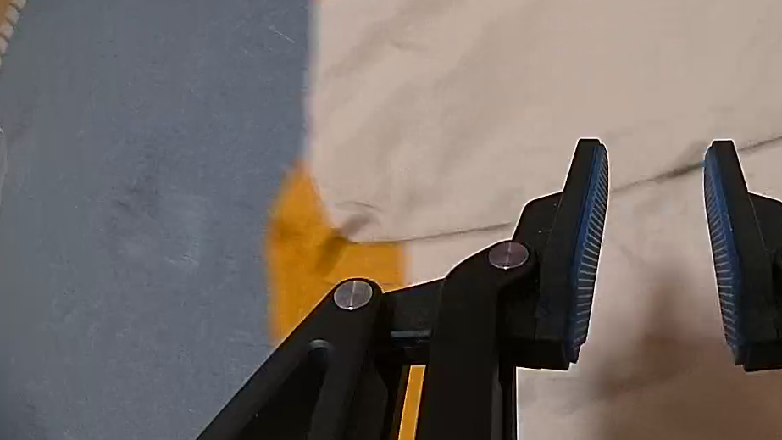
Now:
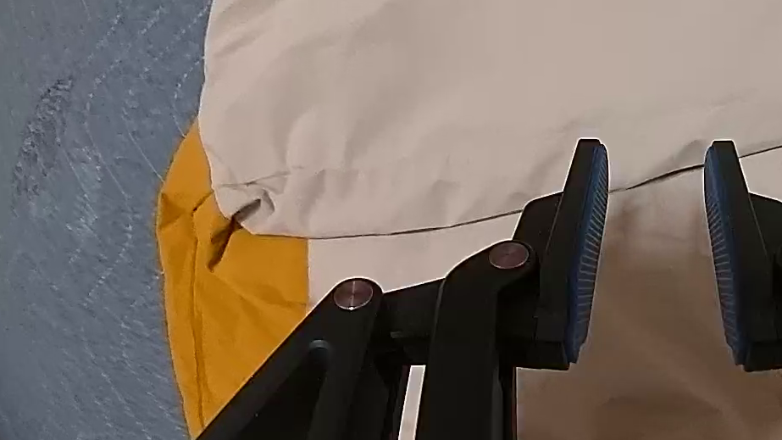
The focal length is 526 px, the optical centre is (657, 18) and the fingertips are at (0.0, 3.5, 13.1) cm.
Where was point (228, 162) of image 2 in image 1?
[335, 190]
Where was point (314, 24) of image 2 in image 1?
[402, 79]
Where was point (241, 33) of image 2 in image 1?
[341, 92]
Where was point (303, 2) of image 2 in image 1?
[392, 63]
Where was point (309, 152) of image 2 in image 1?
[404, 176]
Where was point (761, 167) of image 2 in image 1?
[757, 161]
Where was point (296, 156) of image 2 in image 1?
[393, 180]
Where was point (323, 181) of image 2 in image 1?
[416, 196]
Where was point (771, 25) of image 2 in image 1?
[758, 52]
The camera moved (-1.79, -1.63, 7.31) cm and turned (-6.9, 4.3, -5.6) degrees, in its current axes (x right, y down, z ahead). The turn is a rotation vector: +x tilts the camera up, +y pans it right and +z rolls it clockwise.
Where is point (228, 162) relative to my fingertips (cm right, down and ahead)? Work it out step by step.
Same point in image 1: (335, 190)
Lens distortion: too large to triangulate
Depth ≈ 17.4 cm
Right of the camera ≈ -19.7 cm
Down from the camera ≈ 6.6 cm
Offset = (right, down, depth) − fingertips = (-19.7, 6.6, 17.4) − (0.0, 3.5, 13.1) = (-19.7, 3.1, 4.3) cm
Between the fingers? no
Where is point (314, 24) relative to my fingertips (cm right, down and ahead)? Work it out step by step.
Same point in image 1: (402, 79)
Lens distortion: too large to triangulate
Depth ≈ 21.1 cm
Right of the camera ≈ -16.3 cm
Down from the camera ≈ 0.3 cm
Offset = (right, down, depth) − fingertips = (-16.3, 0.3, 21.1) − (0.0, 3.5, 13.1) = (-16.3, -3.2, 8.0) cm
Between the fingers? no
